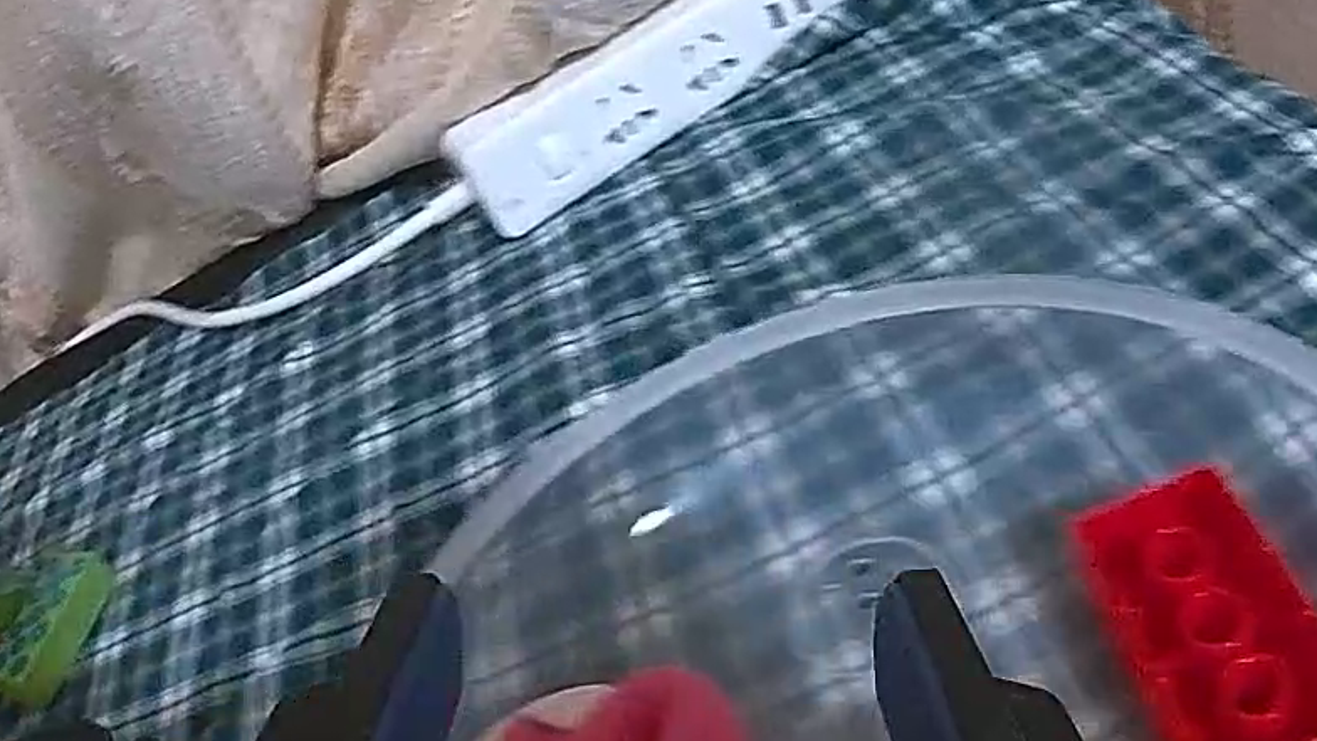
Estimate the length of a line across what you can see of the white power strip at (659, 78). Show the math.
Physical size ≈ 4.6 cm
Edges: (628, 30), (688, 123)
Apparent size = √((688 - 628)² + (123 - 30)²) = 111 px
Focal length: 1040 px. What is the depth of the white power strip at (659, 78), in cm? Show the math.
Depth = focal length · physical size / apparent size = 1040 · 4.6 / 111 = 43.1 cm
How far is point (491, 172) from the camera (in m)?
0.39
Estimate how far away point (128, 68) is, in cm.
37.6
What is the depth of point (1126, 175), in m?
0.29
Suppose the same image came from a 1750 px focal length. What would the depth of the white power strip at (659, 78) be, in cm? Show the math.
Depth = focal length · physical size / apparent size = 1750 · 4.6 / 111 = 72.5 cm
